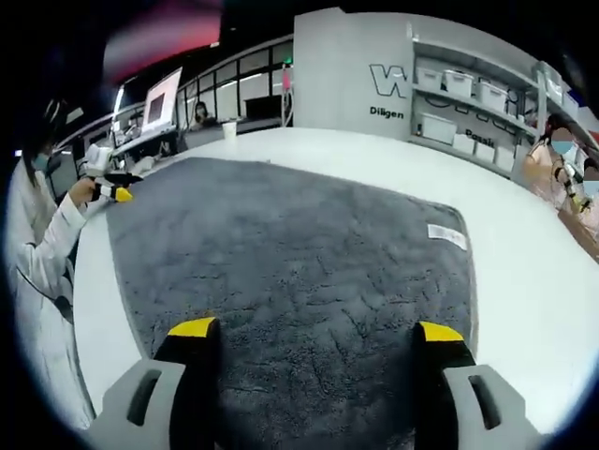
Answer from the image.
* **camera depth of the small white label located at <447, 235>:** 0.184 meters
* **the surface at <304, 63> distance from lens:** 2.092 meters
* **sensor-to-surface at <269, 128> distance:** 2.527 meters
* **deeper object, the surface at <296, 200> vs the surface at <347, 346>:** The surface at <296, 200>
* **camera range to the surface at <382, 99>:** 2.037 meters
* **viewer distance to the surface at <326, 212>:** 0.226 meters
